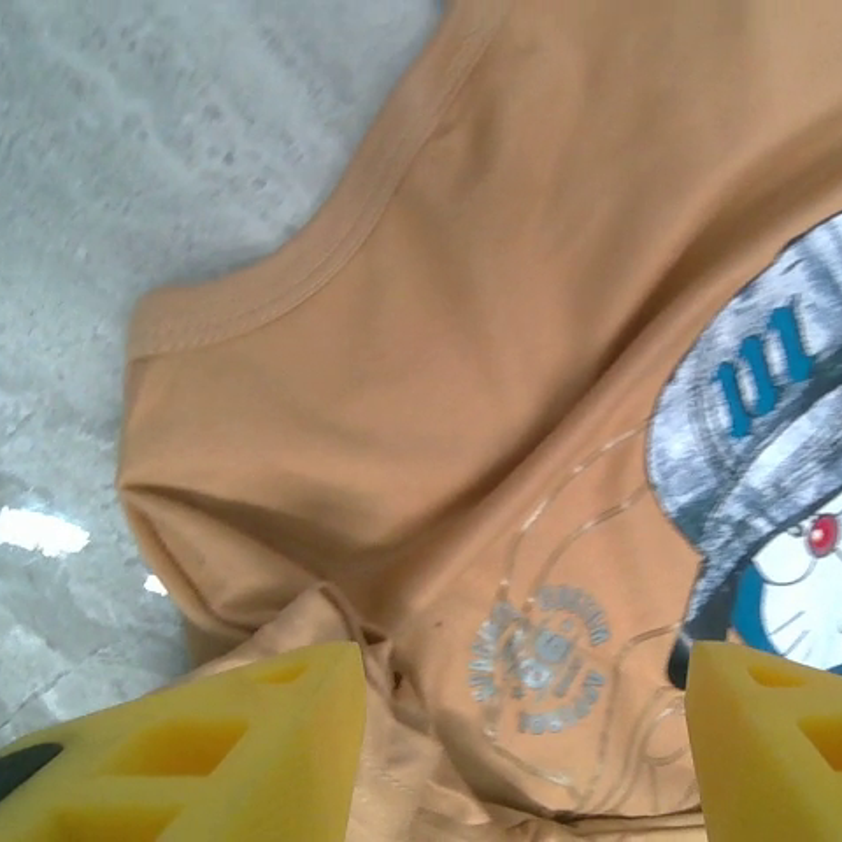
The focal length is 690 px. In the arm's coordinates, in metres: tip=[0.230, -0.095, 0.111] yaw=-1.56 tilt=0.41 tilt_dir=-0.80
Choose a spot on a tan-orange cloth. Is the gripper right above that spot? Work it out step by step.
Tan-orange cloth: at (411, 439)
Spot straight below the gripper: (415, 494)
Offset right in the picture ≈ 0.000 m
Offset up in the picture ≈ 0.015 m
Picture right, in the arm's axes = (cos(yaw), sin(yaw)) = (cos(-1.56), sin(-1.56)) = (0.011, -1.000)
Picture up, in the arm's axes = (-sin(yaw), cos(yaw)) = (1.000, 0.011)
Move = offset right × picture right + offset up × picture up = 0.000 × (0.011, -1.000) + 0.015 × (1.000, 0.011) = (0.015, 0.000) m
Target = tip + move = (0.230, -0.095) + (0.015, 0.000) = (0.245, -0.095) m
Distance to move = √(0.015² + 0.000²) = 0.015 m
Lined up (within 0.02 m)? 0.015 < 0.02, so yes
